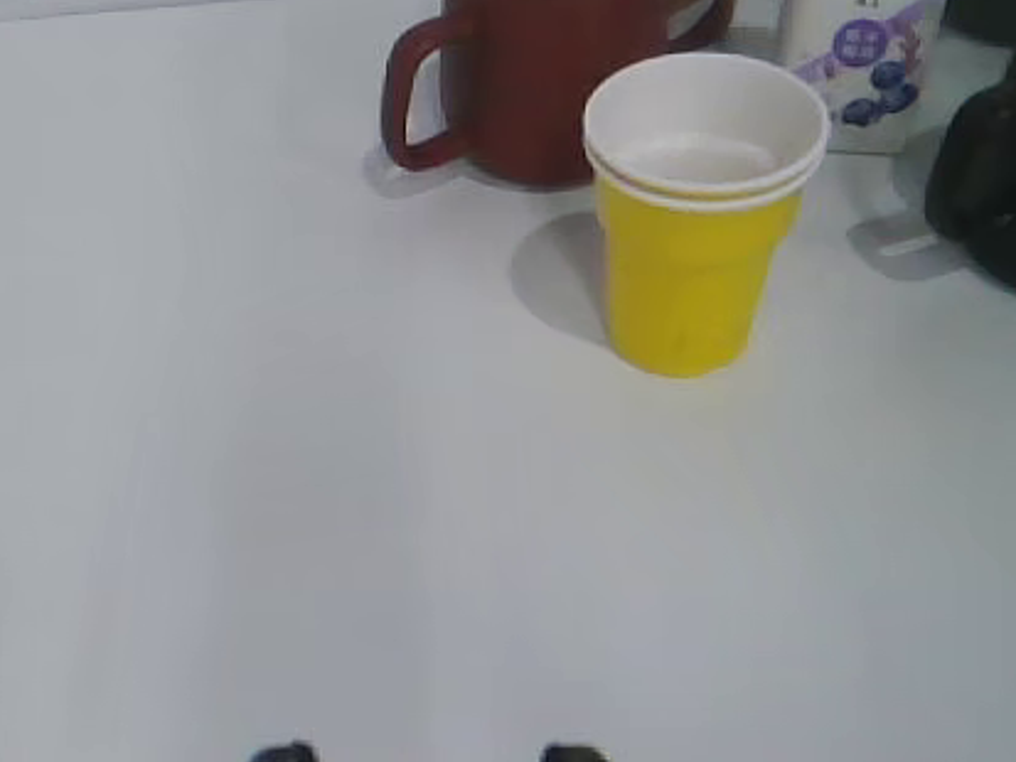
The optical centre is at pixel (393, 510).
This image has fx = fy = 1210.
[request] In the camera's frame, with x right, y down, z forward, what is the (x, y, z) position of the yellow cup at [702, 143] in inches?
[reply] (3.9, -4.7, 15.5)
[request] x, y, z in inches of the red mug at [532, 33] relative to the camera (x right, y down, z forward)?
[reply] (2.0, -6.7, 17.2)
